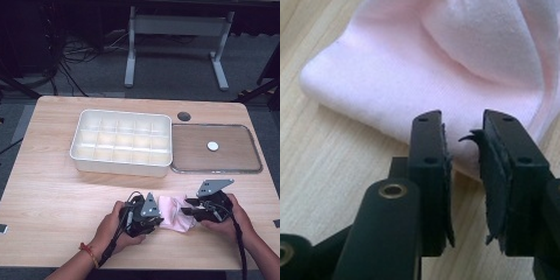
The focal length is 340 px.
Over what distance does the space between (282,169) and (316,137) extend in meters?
0.017

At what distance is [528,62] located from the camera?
9.9 centimetres

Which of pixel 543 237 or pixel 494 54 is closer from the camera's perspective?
pixel 543 237

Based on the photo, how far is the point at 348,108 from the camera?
0.362 feet

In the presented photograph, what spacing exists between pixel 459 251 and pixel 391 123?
0.047m

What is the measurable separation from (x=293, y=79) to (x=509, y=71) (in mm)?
92

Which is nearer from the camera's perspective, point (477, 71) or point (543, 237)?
point (543, 237)

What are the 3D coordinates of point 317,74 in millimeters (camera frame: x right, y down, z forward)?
(-34, -22, 115)

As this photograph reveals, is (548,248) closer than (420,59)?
Yes

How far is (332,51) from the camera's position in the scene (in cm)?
11.8

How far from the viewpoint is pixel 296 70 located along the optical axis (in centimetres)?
14.7

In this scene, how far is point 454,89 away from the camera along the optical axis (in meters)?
0.105

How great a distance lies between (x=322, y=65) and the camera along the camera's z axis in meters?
0.116

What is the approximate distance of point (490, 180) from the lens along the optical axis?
0.286 ft

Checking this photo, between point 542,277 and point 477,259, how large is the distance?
40 millimetres

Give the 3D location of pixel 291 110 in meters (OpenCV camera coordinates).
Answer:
(-0.052, -0.012, 0.138)

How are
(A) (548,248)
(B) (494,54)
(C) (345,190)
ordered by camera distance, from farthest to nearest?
(C) (345,190) → (B) (494,54) → (A) (548,248)

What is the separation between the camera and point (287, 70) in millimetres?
148

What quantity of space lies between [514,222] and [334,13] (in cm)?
13.2

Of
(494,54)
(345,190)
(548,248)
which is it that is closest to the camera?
(548,248)

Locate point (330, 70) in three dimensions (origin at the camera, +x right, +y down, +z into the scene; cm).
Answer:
(-3.0, -2.4, 11.5)

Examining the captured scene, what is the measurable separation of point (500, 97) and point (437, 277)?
2.38 inches

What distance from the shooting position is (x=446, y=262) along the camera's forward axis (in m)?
0.107
